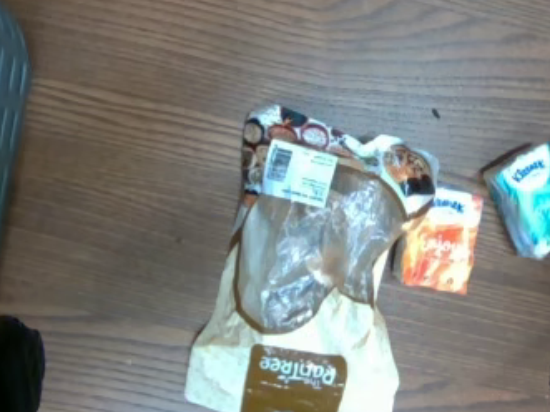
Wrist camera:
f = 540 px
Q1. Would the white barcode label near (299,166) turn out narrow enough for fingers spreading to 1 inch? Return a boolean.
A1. false

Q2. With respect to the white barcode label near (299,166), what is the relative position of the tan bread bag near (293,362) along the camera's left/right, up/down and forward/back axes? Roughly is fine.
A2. 0 inches left / 5 inches down / 0 inches back

